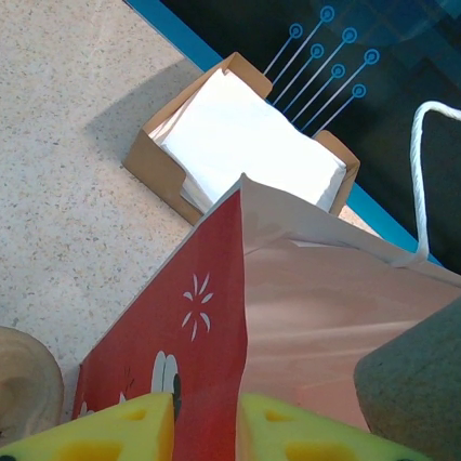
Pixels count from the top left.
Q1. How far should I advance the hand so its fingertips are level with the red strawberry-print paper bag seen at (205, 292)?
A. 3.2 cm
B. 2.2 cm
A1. A.

